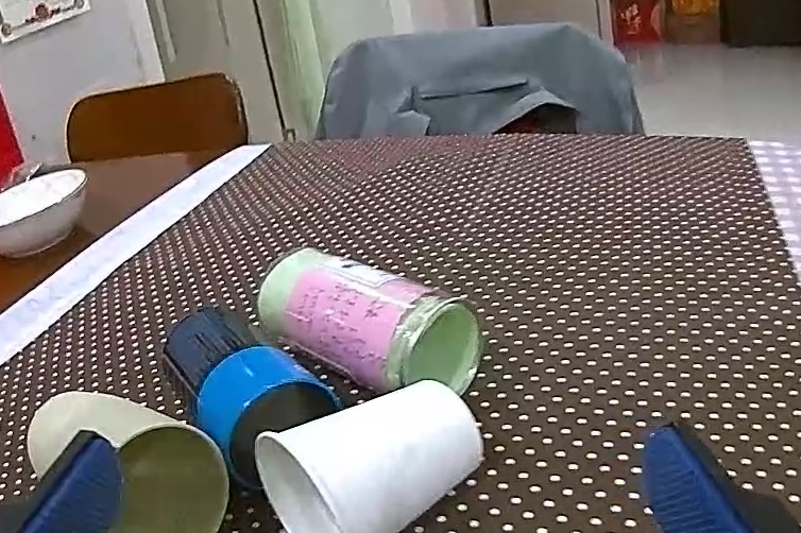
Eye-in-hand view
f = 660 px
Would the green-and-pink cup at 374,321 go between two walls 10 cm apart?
yep
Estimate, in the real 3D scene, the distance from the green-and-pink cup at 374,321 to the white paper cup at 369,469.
I'd say 10.5 cm.
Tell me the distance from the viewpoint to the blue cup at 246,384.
I'd say 31.3 cm.
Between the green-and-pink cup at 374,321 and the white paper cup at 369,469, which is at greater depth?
The green-and-pink cup is the more distant one.
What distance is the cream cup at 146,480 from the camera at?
That's 32.0 cm.
